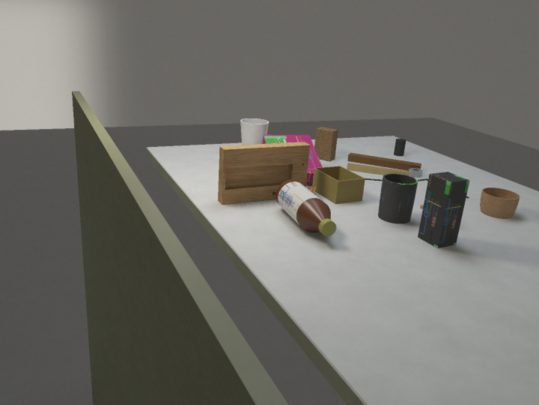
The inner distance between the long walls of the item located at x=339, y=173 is 7.1 cm.
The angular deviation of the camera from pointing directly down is 69°.
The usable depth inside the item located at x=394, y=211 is 8.4 cm.
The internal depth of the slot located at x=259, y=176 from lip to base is 1.7 cm.
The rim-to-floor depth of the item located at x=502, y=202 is 4.5 cm.
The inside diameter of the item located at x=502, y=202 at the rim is 7.4 cm.
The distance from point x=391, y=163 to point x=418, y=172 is 9.3 cm.
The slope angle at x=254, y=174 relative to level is 90°.
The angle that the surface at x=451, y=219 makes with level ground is 90°.
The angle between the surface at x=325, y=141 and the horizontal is 90°.
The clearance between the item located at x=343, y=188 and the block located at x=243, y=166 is 4.1 cm.
